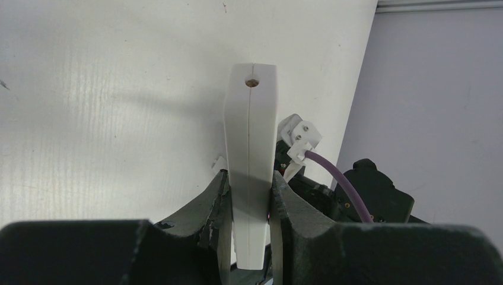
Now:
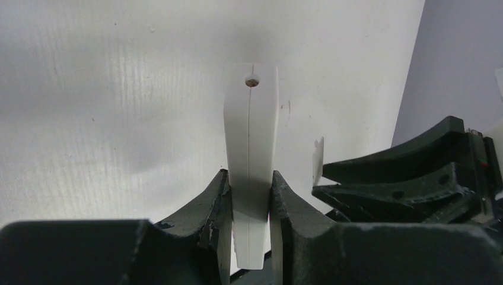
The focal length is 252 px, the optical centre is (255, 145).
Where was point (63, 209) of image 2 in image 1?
[76, 205]
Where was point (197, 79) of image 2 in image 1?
[191, 116]
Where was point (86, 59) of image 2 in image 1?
[121, 94]
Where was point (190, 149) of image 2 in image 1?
[177, 169]
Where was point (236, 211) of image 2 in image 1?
moved
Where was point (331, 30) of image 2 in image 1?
[289, 91]
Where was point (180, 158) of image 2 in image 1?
[168, 175]
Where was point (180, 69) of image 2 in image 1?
[181, 108]
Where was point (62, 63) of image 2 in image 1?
[105, 94]
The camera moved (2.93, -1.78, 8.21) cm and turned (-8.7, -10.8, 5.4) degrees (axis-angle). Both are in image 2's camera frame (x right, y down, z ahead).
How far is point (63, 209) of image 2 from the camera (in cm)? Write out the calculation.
In image 1: (76, 205)
Lens distortion: small
With the camera's turn undone = (76, 205) rotated by (8.7, 10.8, -5.4) degrees = (147, 174)
Shift in x = 147 − 63 = 84 px
Pixels from centre = 147 − 255 = -108 px
Depth = (focal length × move right − pixels from centre × move ahead) ÷ shift = (252 × 2.93 − (-108) × 8.21) ÷ 84 = (738.36 − (-886.68)) ÷ 84 = 1625.04 ÷ 84 = 19.3 cm
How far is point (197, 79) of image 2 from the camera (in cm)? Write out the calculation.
In image 1: (191, 116)
Lens distortion: small
With the camera's turn undone = (191, 116) rotated by (8.7, 10.8, -5.4) degrees = (235, 82)
Shift in x = 235 − 197 = 38 px
Pixels from centre = 235 − 255 = -20 px
Depth = (focal length × move right − pixels from centre × move ahead) ÷ shift = (252 × 2.93 − (-20) × 8.21) ÷ 38 = (738.36 − (-164.2)) ÷ 38 = 902.56 ÷ 38 = 23.8 cm
